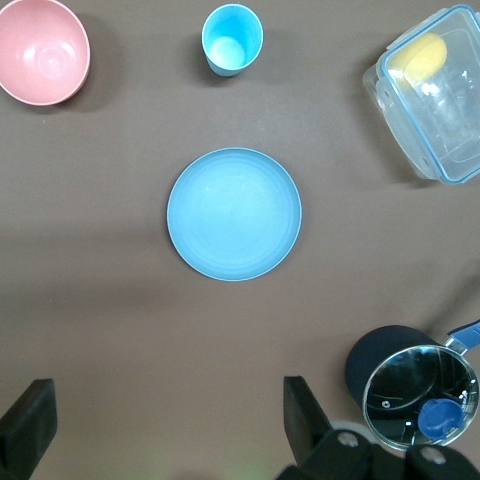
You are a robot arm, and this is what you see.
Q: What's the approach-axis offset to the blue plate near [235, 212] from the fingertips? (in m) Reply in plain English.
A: 0.433 m ahead.
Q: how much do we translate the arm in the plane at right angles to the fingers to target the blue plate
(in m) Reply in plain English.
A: Move 0.074 m right and 0.054 m up.
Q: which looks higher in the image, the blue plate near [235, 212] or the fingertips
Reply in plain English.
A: In the image, the blue plate near [235, 212] appears higher than the fingertips.
